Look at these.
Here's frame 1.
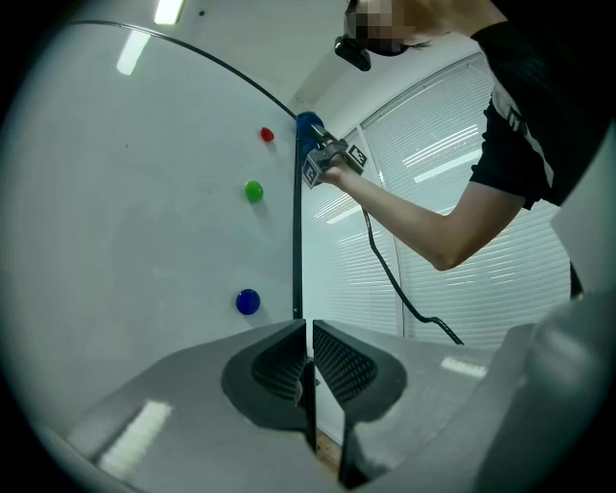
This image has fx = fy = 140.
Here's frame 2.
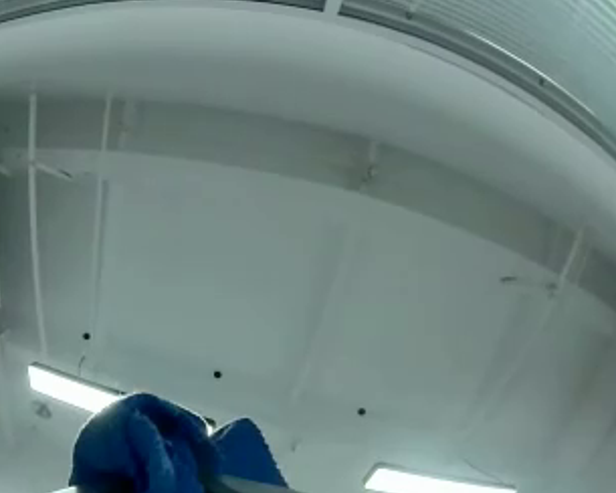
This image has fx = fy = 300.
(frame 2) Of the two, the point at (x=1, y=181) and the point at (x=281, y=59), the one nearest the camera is the point at (x=281, y=59).
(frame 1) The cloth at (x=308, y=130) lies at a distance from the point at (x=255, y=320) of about forty-one centimetres.
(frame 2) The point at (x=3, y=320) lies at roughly one hundred fifty-one centimetres from the camera.
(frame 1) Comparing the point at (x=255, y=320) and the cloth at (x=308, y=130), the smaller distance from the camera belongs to the point at (x=255, y=320).
